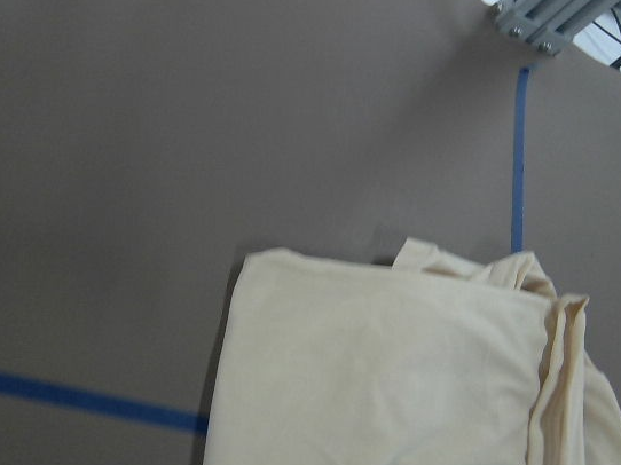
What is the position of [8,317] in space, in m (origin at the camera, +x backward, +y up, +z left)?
(-0.256, -0.041, 0.145)

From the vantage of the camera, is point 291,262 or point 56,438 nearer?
point 56,438

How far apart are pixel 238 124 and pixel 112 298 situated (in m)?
0.131

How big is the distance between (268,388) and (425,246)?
143mm

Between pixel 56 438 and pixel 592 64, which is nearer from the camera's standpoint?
pixel 56 438

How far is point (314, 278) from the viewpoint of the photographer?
0.314m

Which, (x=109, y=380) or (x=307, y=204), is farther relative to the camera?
(x=307, y=204)

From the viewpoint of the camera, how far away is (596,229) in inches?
16.89

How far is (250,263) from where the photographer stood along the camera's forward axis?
0.303m

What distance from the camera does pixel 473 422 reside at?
1.066ft

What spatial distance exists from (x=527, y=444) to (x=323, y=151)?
22.8cm

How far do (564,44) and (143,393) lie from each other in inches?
17.97

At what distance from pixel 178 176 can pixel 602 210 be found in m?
0.343

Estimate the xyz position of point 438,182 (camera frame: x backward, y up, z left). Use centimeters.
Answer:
(-38.1, 3.6, -9.1)

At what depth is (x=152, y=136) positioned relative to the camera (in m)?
0.310

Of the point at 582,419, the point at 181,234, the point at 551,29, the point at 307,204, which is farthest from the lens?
the point at 551,29

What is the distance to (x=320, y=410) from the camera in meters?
0.292

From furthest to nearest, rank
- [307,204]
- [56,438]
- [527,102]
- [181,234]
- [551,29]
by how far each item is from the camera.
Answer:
1. [551,29]
2. [527,102]
3. [307,204]
4. [181,234]
5. [56,438]

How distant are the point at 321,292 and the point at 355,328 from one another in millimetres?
29

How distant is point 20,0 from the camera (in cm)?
30.3

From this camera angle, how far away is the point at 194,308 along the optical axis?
29.0 cm

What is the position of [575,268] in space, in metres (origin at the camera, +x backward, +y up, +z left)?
(-0.407, -0.027, -0.202)

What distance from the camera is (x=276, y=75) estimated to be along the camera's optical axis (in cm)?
35.6
